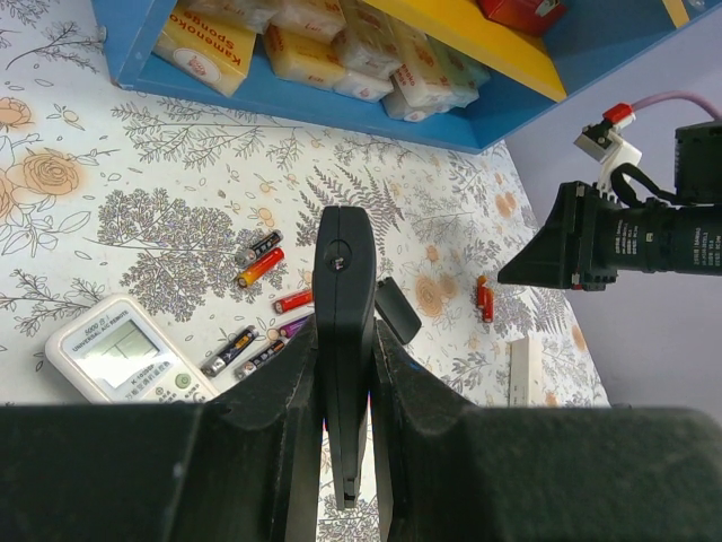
pixel column 504, row 23 camera distance:
45.7 cm
pixel column 272, row 507 / pixel column 504, row 23 distance:
52.3 cm
sensor-to-pixel column 665, row 181 distance:
65.1 cm
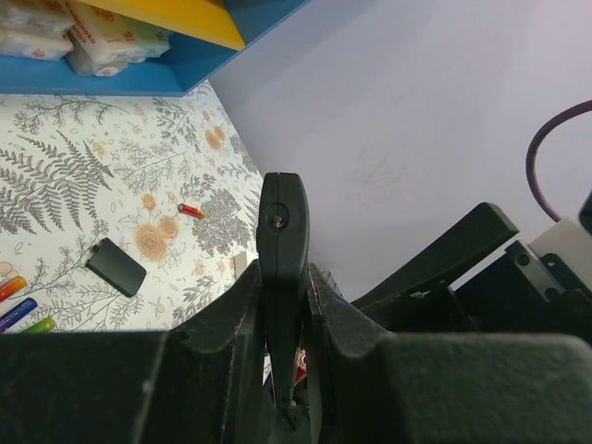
pixel column 527, row 191 camera distance:
66.1 cm
pixel column 313, row 288 / pixel column 409, row 48 distance:
67.3 cm
sensor-to-pixel column 313, row 288 distance:
10.9 cm
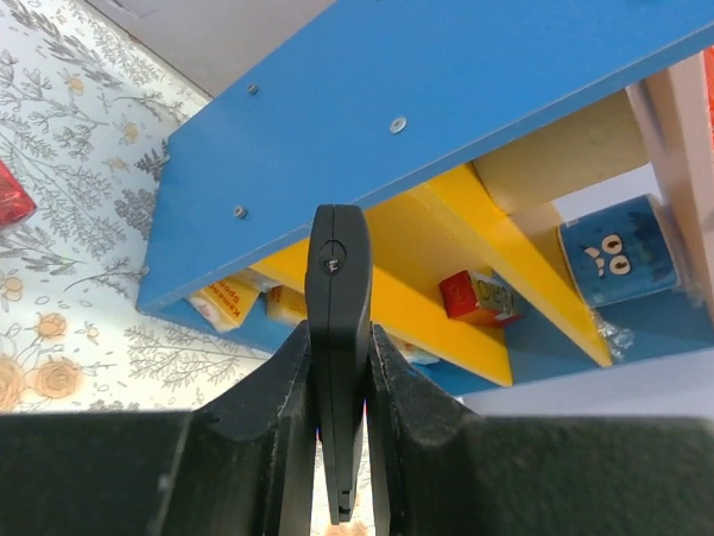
pixel column 339, row 11 camera distance:
34.9 cm
pixel column 253, row 165 / pixel column 339, row 11 distance:
13.1 cm
sensor-to-pixel column 176, row 345 distance:
41.2 cm
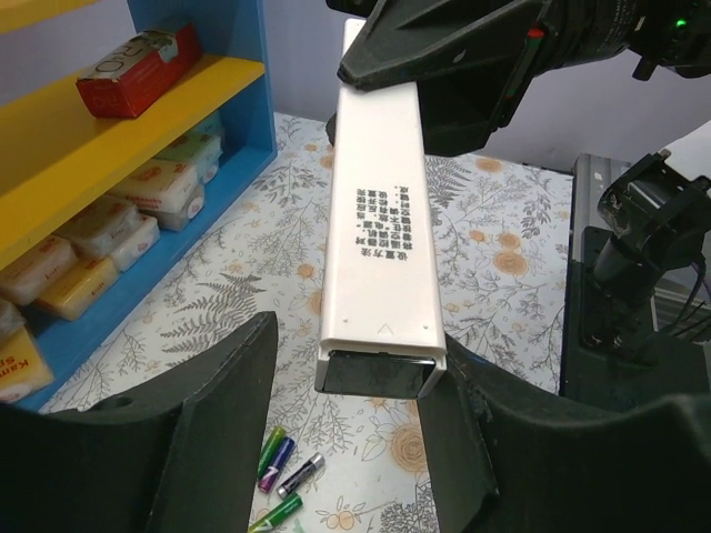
pixel column 157, row 141 camera distance:
42.2 cm
pixel column 157, row 141 / pixel column 93, row 131 distance:
6.7 cm
sensor-to-pixel column 330, row 61 distance:
72.8 cm
